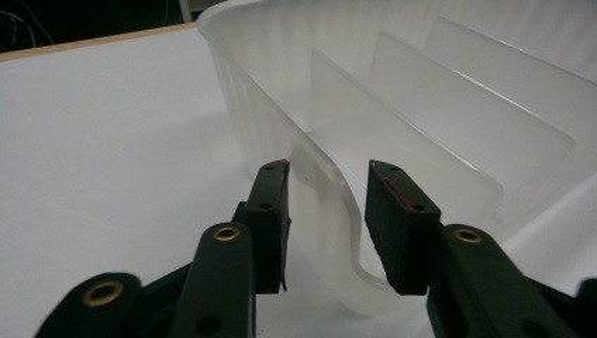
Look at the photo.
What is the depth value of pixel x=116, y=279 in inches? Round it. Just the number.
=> 2
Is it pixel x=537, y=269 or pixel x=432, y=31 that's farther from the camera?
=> pixel x=432, y=31
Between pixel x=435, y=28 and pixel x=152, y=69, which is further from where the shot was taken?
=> pixel x=152, y=69
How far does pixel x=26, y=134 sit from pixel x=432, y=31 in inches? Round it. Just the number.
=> 12
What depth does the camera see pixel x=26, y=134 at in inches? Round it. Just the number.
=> 9
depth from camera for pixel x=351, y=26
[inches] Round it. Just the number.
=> 8
